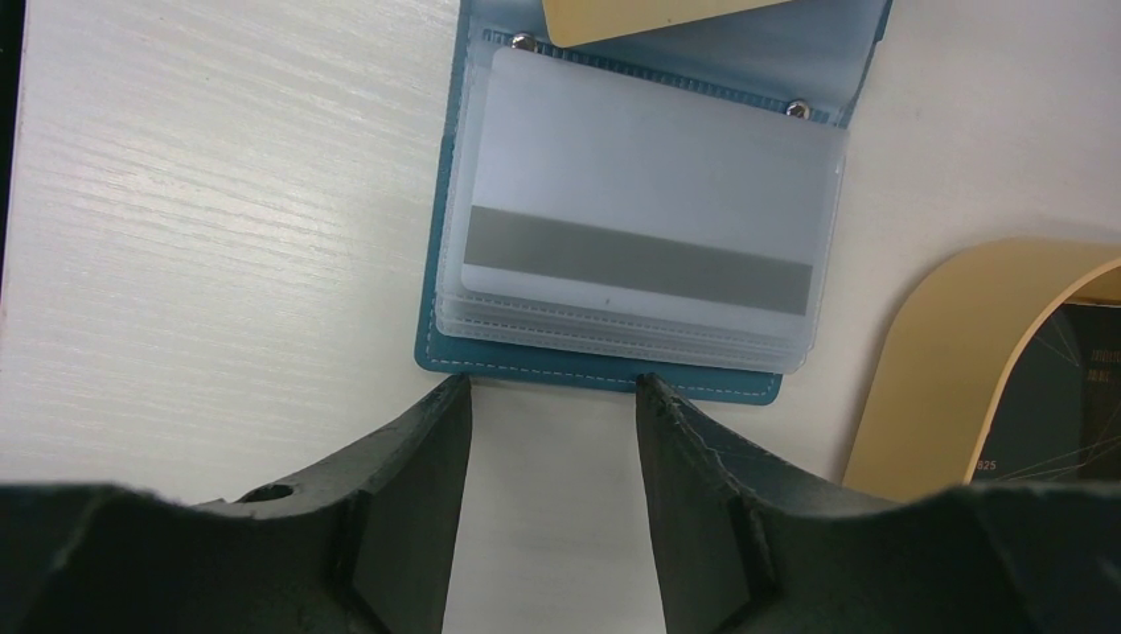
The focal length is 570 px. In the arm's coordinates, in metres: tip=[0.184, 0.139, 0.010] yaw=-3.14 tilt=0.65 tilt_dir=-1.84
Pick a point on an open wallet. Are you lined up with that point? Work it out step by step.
Open wallet: at (443, 264)
Spot straight below the gripper: (551, 383)
Offset right in the picture ≈ -0.026 m
Offset up in the picture ≈ 0.034 m
Picture right, in the arm's axes = (cos(yaw), sin(yaw)) = (cos(-3.14), sin(-3.14)) = (-1.000, -0.002)
Picture up, in the arm's axes = (-sin(yaw), cos(yaw)) = (0.002, -1.000)
Move = offset right × picture right + offset up × picture up = -0.026 × (-1.000, -0.002) + 0.034 × (0.002, -1.000) = (0.026, -0.034) m
New position = tip + move = (0.184, 0.139) + (0.026, -0.034) = (0.210, 0.105) m
Distance to move = √(0.026² + (-0.034)²) = 0.043 m
Lined up (within 0.02 m)? 0.043 ≥ 0.02, so no
